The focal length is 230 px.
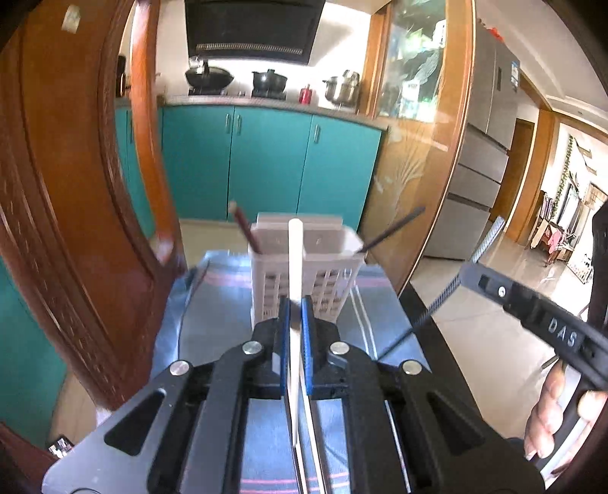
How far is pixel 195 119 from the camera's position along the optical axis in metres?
1.08

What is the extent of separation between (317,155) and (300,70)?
79.8 centimetres

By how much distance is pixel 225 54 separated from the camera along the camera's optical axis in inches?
47.15

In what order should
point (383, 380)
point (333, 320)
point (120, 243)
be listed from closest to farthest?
point (383, 380), point (120, 243), point (333, 320)

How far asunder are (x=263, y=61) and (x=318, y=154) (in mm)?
898

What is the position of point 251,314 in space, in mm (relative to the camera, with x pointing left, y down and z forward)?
(69, 113, 366)

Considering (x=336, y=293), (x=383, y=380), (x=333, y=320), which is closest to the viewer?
(x=383, y=380)

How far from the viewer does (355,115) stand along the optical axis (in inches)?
45.62

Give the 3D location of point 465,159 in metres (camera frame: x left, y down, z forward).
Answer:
(-1.119, -0.562, 1.136)

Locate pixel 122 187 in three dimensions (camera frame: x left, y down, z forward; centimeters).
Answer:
(19.4, -6.5, 20.7)

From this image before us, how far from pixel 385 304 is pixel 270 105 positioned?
44.76 inches

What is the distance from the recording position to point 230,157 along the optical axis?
48.31 inches

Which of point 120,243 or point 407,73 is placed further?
point 407,73

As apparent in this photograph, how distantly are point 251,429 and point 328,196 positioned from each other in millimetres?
1338

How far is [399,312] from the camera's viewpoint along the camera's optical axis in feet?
1.28

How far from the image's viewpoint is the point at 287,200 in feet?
4.60

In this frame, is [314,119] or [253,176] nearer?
[314,119]

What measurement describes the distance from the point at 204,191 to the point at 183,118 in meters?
0.47

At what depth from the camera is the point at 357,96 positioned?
56.24 inches

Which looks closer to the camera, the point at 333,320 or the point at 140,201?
the point at 333,320

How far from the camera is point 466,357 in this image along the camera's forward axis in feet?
2.72

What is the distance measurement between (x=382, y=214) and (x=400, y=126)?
528mm

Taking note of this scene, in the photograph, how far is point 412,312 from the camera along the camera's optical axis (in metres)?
1.06
